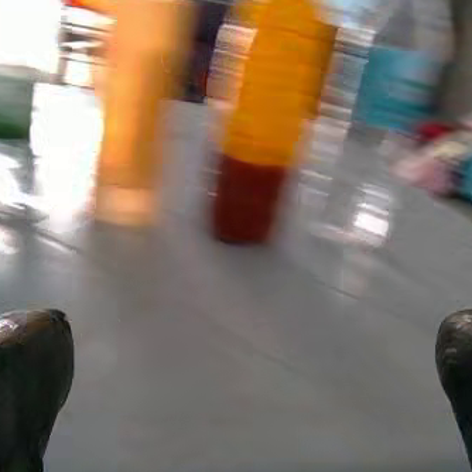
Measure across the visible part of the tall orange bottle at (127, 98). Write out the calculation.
Actual size ~ 4.6 cm
Edges: (100, 96), (169, 103)
Apparent size = sqrt((169 - 100)**2 + (103 - 96)**2) = 69 px
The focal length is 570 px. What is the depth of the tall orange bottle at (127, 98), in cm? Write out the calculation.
Distance = focal length * actual size / apparent size = 570 * 4.6 / 69 = 38.0 cm
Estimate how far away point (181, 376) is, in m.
0.264
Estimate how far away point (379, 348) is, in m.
0.322
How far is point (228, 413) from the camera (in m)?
0.246
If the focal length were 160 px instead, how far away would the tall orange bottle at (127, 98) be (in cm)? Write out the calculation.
Distance = focal length * actual size / apparent size = 160 * 4.6 / 69 = 10.7 cm
